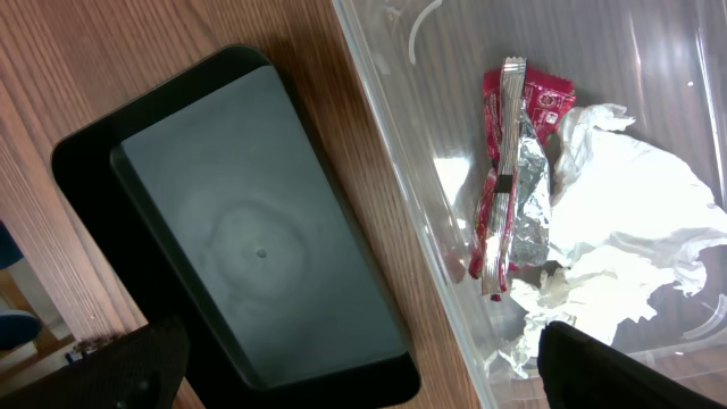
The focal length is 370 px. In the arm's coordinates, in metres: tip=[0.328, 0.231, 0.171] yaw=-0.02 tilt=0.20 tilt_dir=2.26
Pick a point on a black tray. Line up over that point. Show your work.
Black tray: pixel (122, 217)
Where the gripper would land: (395, 178)
Offset right in the picture: about -0.216 m
Offset up in the picture: about -0.039 m
Picture right, in the arm's axes = (cos(yaw), sin(yaw)) = (cos(-0.02), sin(-0.02)) = (1.000, -0.020)
Picture up, in the arm's axes = (-sin(yaw), cos(yaw)) = (0.020, 1.000)
Move = offset right * picture right + offset up * picture up = -0.216 * (1.000, -0.020) + (-0.039) * (0.020, 1.000) = (-0.217, -0.035) m
Goal = tip + move = (0.328, 0.231) + (-0.217, -0.035) = (0.111, 0.196) m
Length of the move = sqrt((-0.217)^2 + (-0.035)^2) = 0.220 m
Lined up before the move (within 0.02 m)? 0.220 >= 0.02, so no
